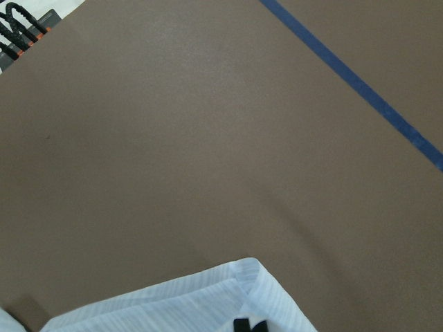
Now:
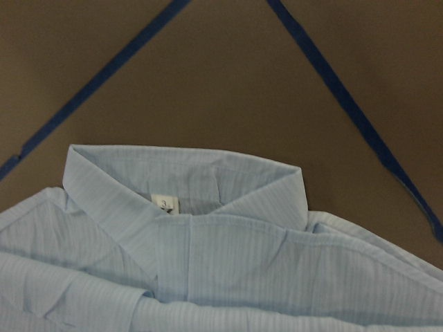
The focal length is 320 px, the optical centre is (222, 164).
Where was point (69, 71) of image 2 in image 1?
out of view
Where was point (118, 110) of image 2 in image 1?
out of view
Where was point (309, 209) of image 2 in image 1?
out of view
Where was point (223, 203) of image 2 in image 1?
out of view
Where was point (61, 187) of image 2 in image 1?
out of view
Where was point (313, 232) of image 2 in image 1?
out of view
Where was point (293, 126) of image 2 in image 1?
out of view
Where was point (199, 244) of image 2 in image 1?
out of view
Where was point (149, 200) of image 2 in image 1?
out of view
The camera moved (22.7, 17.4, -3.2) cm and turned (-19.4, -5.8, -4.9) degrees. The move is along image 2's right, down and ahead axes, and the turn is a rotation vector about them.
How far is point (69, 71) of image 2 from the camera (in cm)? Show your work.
Match in image 1: out of view, so can't triangulate
Depth by eye ≈ 28.0 cm
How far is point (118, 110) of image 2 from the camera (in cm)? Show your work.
Match in image 1: out of view, so can't triangulate
Depth by eye ≈ 27.6 cm
